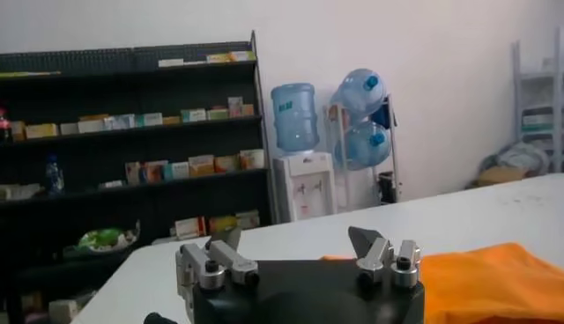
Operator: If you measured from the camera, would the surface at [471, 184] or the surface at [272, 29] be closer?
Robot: The surface at [272, 29].
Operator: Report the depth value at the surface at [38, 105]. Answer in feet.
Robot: 5.4 feet.
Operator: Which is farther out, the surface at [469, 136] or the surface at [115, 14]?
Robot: The surface at [469, 136].
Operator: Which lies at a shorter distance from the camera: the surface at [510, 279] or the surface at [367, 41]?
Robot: The surface at [510, 279].
